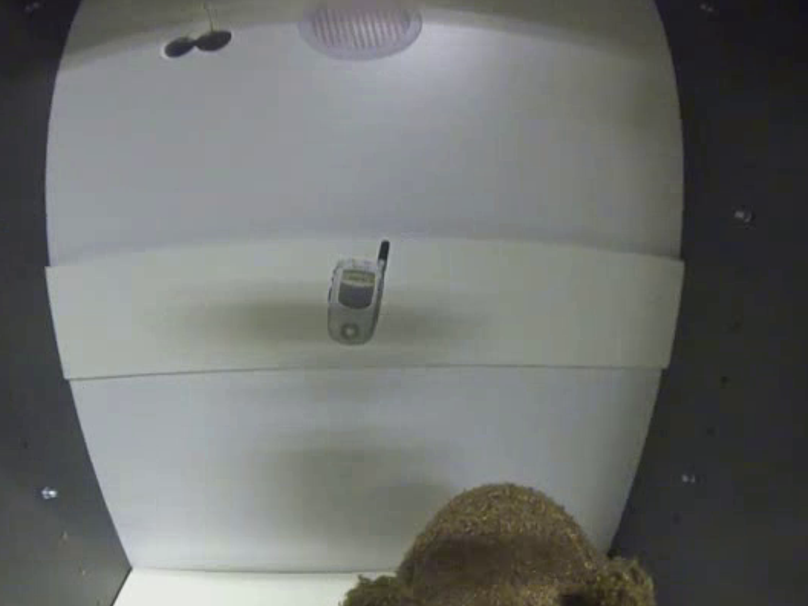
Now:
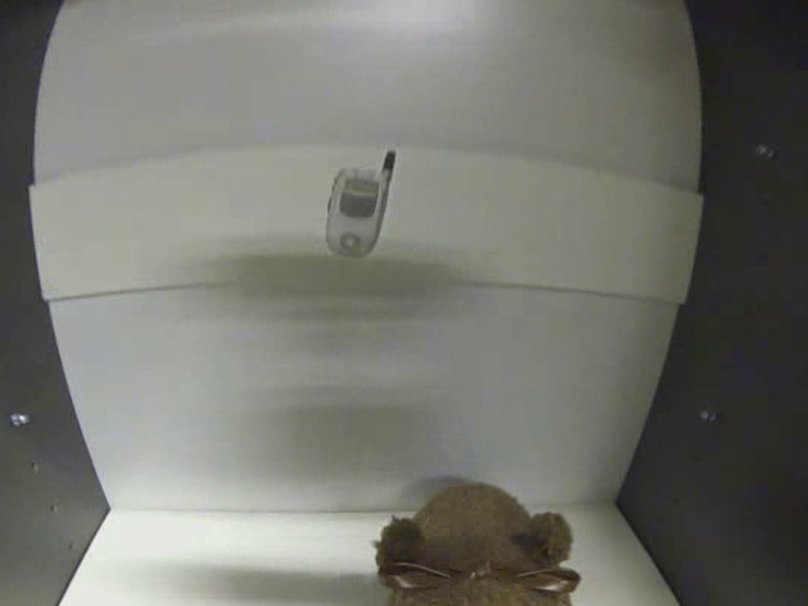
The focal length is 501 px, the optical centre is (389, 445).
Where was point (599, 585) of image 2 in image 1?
out of view
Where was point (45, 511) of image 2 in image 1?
[74, 574]
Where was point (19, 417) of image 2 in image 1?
[48, 491]
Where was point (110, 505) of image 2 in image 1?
[132, 565]
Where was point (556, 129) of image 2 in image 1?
[541, 207]
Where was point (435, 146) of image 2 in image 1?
[427, 232]
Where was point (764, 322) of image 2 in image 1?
[740, 388]
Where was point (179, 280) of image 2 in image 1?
[194, 363]
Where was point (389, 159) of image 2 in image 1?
[384, 250]
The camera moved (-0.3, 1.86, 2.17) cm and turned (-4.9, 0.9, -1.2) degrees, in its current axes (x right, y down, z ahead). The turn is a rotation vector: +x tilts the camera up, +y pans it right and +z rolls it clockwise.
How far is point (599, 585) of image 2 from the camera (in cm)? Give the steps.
Same point in image 1: out of view, so can't triangulate
Depth ≈ 24.5 cm
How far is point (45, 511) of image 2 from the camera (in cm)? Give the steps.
Same point in image 1: (74, 574)
Lens distortion: too large to triangulate
Depth ≈ 21.5 cm
